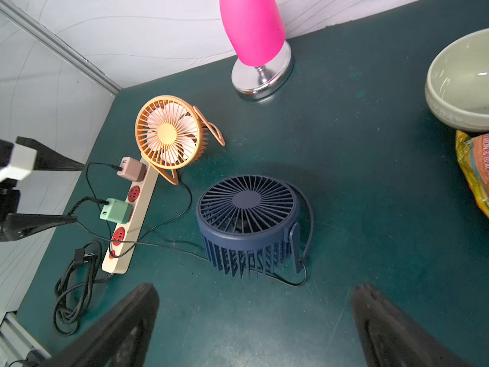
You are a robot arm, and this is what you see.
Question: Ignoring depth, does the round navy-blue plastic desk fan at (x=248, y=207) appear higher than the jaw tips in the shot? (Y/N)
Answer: Y.

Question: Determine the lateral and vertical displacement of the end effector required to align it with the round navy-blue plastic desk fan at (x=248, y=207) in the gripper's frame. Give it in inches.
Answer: Aligning the claw with the round navy-blue plastic desk fan at (x=248, y=207) in the tool frame takes 0.1 in left and 2.1 in down.

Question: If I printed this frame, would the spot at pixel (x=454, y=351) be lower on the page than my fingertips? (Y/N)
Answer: Y.

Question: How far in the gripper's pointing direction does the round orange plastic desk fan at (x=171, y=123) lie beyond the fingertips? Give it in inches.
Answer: Along the gripper's pointing direction, the round orange plastic desk fan at (x=171, y=123) lies ahead of the fingertips by 13.4 in.

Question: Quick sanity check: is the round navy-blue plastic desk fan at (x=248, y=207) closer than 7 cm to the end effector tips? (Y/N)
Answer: N

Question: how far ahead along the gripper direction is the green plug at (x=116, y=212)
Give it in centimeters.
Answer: The green plug at (x=116, y=212) lies ahead of the gripper tips, along the gripper axis, by 28.5 cm.

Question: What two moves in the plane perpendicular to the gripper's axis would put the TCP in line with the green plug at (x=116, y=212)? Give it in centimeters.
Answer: To line the gripper up with the green plug at (x=116, y=212) in its own frame, it should move 27.7 cm left and 15.7 cm down.

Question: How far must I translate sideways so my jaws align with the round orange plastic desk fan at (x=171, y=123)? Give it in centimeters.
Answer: Compared with the fingertips, the round orange plastic desk fan at (x=171, y=123) sits off to the side by 15.5 cm left.

